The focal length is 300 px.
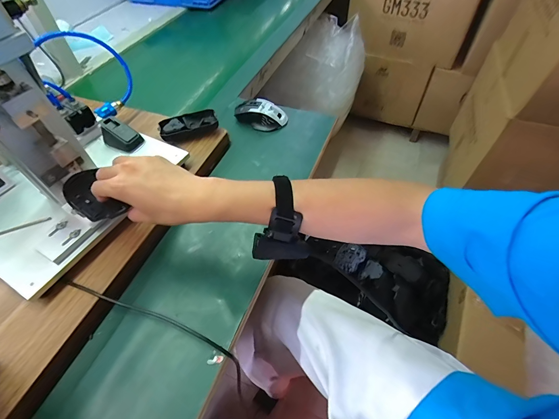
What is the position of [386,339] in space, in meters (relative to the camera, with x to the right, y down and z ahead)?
(0.173, 0.210, 0.480)

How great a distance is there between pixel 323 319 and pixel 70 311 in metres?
0.372

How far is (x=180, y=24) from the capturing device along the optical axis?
1088 millimetres

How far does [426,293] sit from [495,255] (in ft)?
2.000

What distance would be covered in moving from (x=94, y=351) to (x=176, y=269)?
13.8cm

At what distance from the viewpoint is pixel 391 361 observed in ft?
1.496

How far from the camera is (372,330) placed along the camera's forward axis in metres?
0.494

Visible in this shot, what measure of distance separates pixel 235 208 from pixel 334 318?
11.51 inches

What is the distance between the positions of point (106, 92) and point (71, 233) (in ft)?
2.014

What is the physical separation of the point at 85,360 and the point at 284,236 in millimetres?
290

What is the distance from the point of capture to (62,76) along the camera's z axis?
783mm

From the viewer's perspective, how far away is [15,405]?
12.66 inches

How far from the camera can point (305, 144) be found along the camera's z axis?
24.22 inches

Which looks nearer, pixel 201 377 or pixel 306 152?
pixel 201 377

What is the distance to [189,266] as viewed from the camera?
448mm

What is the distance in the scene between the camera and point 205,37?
1.062 meters

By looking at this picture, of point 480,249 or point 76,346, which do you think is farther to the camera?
point 76,346

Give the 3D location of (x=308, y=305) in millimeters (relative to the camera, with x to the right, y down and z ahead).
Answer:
(52, 169, 527)

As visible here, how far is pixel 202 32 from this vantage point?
3.506ft

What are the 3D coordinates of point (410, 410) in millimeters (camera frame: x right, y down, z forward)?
(189, 292, 431)

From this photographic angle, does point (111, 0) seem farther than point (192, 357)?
Yes

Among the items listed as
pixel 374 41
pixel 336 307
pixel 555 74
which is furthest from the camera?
pixel 374 41

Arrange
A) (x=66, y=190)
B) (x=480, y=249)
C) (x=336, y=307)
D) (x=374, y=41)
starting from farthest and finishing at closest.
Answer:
(x=374, y=41), (x=336, y=307), (x=66, y=190), (x=480, y=249)
